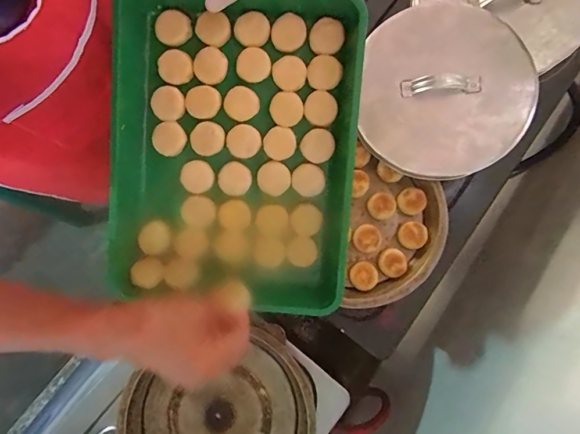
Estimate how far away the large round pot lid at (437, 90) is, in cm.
55.7
